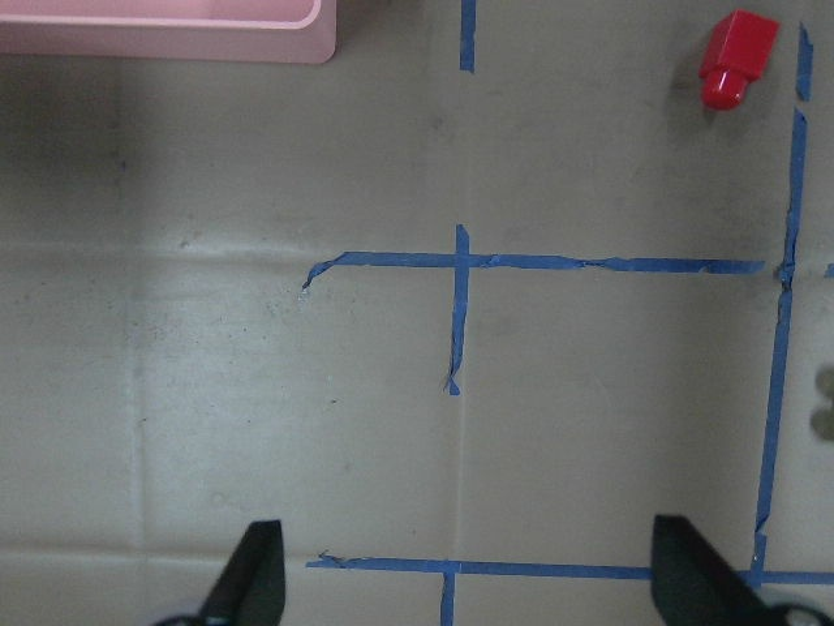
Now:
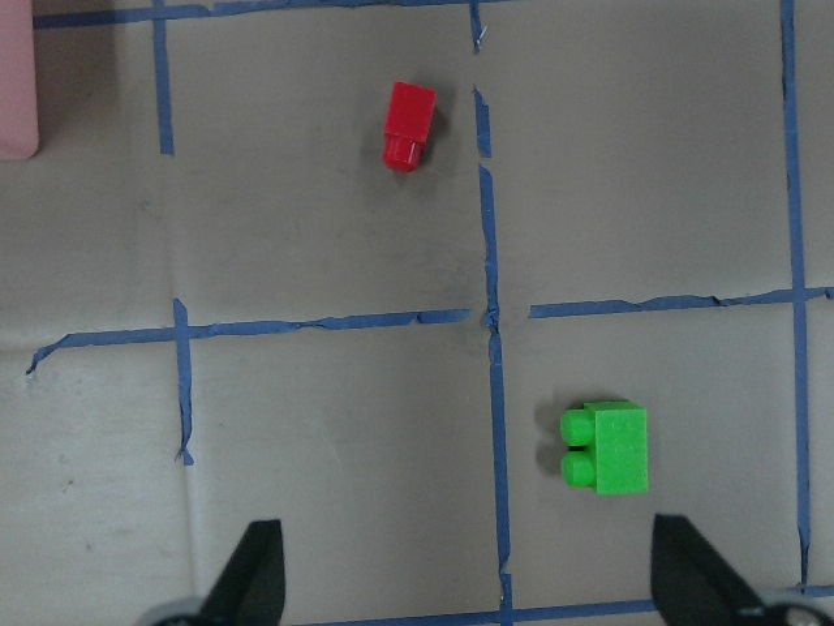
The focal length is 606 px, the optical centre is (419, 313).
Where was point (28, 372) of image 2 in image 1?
[303, 287]
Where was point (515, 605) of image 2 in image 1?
[766, 567]
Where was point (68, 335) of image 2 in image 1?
[346, 253]
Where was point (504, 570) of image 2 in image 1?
[761, 531]
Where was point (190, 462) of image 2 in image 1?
[456, 393]
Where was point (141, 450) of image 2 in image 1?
[407, 376]
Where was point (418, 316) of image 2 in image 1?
[709, 264]
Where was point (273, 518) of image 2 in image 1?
[532, 457]
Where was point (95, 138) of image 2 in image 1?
[394, 49]
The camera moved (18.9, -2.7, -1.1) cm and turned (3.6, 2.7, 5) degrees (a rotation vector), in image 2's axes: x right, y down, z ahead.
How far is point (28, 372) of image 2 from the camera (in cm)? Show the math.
Same point in image 1: (303, 287)
Lens distortion: small
With the camera's turn undone = (303, 287) rotated by (-3.6, -2.7, -5) degrees = (273, 337)
Disparity in x = 273 - 28 = 245 px
Pixels from centre = 273 - 419 = -146 px
Depth = (focal length × move right - pixels from centre × move ahead) / disparity = (606 × 18.9 - (-146) × (-1.1)) / 245 = (11453.4 - 160.6) / 245 = 11292.8 / 245 = 46.1 cm
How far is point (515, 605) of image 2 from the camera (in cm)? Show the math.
Same point in image 1: (766, 567)
Lens distortion: small
With the camera's turn undone = (766, 567) rotated by (-3.6, -2.7, -5) degrees = (760, 575)
Disparity in x = 760 - 515 = 245 px
Pixels from centre = 760 - 419 = 341 px
Depth = (focal length × move right - pixels from centre × move ahead) / disparity = (606 × 18.9 - 341 × (-1.1)) / 245 = (11453.4 - (-375.1)) / 245 = 11828.5 / 245 = 48.3 cm
